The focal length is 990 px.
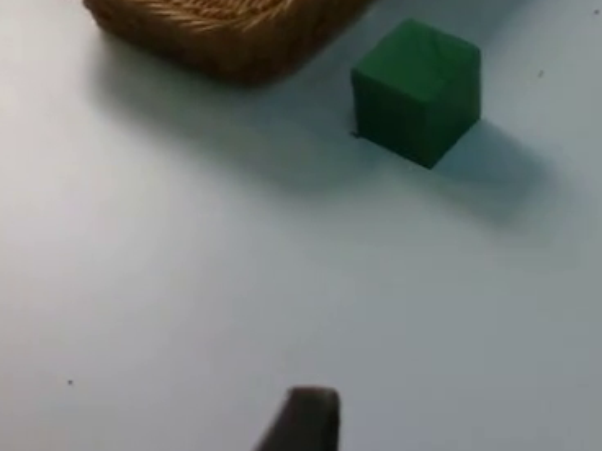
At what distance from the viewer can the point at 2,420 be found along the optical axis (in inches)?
18.35

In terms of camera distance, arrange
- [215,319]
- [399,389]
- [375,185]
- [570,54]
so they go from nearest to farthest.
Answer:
1. [399,389]
2. [215,319]
3. [375,185]
4. [570,54]

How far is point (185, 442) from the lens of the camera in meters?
0.446

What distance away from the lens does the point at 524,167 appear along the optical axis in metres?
0.523

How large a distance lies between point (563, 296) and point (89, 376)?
8.85 inches

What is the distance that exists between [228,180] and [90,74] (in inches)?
5.14

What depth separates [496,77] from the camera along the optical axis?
0.569m

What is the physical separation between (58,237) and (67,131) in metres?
0.079

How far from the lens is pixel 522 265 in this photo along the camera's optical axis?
19.00 inches

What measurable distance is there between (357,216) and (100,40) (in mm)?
224

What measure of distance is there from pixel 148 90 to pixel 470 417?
0.931ft

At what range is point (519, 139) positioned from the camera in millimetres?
536

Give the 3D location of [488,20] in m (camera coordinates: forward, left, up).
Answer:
(0.602, -0.115, 0.126)

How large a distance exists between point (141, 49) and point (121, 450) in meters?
0.271

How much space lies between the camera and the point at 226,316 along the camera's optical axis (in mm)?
486

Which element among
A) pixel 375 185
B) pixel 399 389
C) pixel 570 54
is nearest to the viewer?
pixel 399 389

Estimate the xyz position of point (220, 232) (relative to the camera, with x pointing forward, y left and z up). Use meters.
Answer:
(0.520, 0.042, -0.004)

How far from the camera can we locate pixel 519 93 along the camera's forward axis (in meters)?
0.559

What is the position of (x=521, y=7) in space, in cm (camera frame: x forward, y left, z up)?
(60.7, -13.6, 13.6)

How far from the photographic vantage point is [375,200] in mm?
521

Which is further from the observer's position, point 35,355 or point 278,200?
point 278,200

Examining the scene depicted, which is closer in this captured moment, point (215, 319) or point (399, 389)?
point (399, 389)

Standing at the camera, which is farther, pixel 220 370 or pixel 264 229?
pixel 264 229
